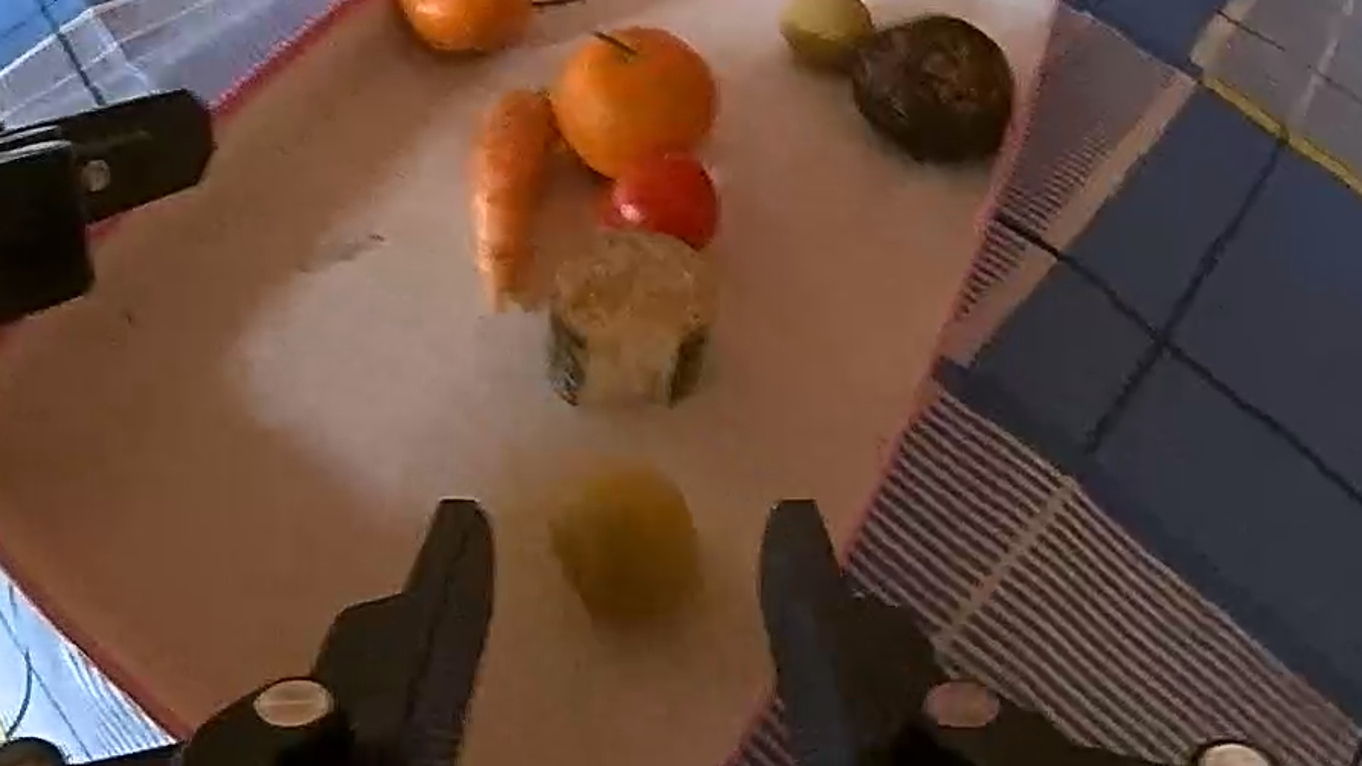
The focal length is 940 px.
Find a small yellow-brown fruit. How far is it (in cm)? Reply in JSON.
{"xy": [627, 539], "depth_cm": 16.0}
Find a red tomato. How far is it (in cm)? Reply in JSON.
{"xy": [665, 199], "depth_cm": 20.8}
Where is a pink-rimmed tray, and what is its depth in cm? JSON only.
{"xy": [1013, 112], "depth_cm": 21.8}
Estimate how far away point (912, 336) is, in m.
0.202
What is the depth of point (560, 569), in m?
0.175
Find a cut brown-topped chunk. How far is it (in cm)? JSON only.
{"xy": [632, 336], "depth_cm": 18.0}
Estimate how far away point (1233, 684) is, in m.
0.147
